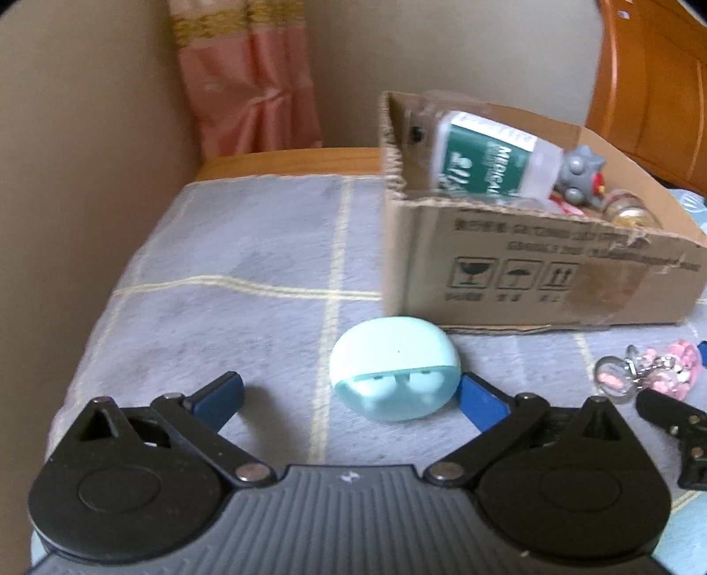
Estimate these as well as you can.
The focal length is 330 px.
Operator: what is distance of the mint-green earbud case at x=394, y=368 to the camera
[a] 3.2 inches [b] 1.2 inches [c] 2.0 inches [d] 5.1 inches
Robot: d
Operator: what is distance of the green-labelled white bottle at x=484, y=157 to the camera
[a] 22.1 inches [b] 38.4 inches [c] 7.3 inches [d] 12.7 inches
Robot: c
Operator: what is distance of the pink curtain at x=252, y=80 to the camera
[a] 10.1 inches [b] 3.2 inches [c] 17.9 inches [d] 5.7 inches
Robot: c
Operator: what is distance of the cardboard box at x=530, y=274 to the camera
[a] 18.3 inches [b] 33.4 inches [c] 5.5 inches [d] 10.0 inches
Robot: c
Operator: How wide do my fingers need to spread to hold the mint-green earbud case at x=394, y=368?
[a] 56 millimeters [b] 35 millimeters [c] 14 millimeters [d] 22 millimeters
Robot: a
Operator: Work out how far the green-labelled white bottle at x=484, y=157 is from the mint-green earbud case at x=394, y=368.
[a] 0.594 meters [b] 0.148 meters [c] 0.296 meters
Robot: b
